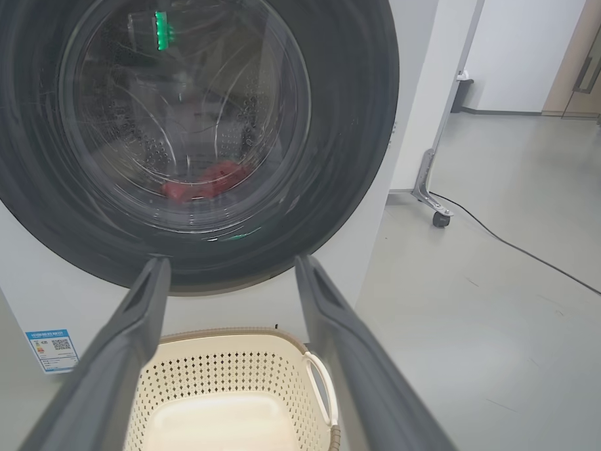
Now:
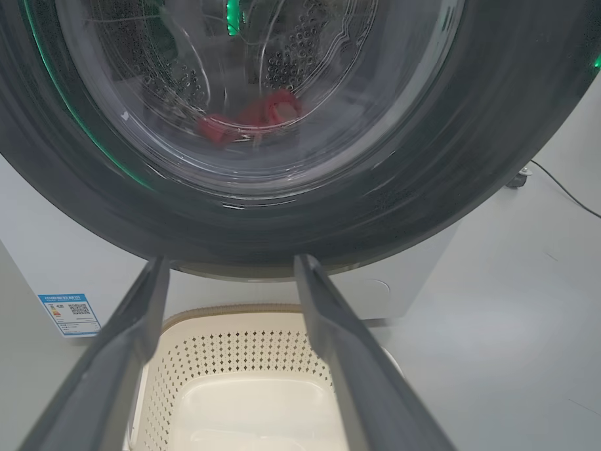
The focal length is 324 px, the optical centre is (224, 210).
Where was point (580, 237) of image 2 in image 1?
[497, 264]
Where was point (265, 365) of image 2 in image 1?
[226, 386]
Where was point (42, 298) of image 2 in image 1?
[28, 335]
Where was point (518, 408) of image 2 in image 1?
[444, 410]
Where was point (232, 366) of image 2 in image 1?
[198, 389]
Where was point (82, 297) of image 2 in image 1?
[65, 332]
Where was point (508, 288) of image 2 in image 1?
[436, 310]
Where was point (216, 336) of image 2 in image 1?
[182, 359]
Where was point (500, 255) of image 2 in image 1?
[430, 283]
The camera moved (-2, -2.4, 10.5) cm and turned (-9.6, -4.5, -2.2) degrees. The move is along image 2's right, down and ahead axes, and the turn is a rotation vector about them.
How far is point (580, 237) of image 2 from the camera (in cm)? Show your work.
Match in image 1: (497, 264)
Lens distortion: too large to triangulate
Depth by eye ≈ 71.5 cm
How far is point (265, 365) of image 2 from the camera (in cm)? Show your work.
Match in image 1: (226, 386)
Lens distortion: small
Without the rotation = (226, 386) rotated by (9.6, 4.5, 2.2) degrees = (245, 322)
Disparity in y = 322 − 365 = -43 px
Pixels from centre = 322 − 210 = 112 px
Depth = (focal length × move down − pixels from centre × move ahead) ÷ disparity = (324 × (-2.4) − 112 × 10.5) ÷ (-43) = (-777.6 − 1176) ÷ (-43) = -1953.6 ÷ (-43) = 45.4 cm
